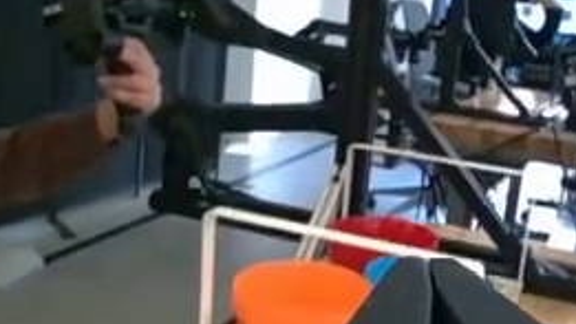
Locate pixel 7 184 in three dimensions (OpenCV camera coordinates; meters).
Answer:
(-0.302, 0.025, 0.825)

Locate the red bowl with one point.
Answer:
[374,230]

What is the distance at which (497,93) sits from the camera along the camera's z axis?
2.149m

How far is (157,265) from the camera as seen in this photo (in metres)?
3.068

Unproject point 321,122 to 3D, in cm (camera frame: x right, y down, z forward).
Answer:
(4.9, -5.5, 99.8)

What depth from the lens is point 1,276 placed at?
0.897 meters

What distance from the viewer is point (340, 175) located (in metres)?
0.841

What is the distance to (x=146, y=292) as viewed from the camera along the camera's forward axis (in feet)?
9.223

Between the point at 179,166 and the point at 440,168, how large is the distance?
34.4 cm

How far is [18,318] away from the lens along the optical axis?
2.540 m

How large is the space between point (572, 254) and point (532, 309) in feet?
0.675

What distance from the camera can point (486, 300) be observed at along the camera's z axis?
87 millimetres

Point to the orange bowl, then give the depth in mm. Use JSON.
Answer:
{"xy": [301, 311], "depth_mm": 596}

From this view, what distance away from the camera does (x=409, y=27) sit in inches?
88.82
